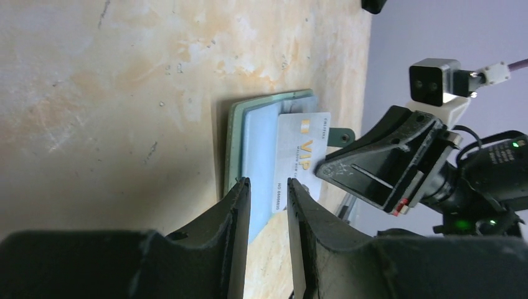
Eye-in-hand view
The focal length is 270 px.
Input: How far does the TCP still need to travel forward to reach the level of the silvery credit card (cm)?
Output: 7.5 cm
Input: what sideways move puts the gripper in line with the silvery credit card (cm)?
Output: 2.9 cm to the right
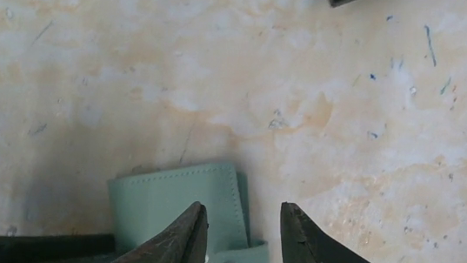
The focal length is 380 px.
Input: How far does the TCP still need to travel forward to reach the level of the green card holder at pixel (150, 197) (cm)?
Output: 3.5 cm
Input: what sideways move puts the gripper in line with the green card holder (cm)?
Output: 5.3 cm to the left
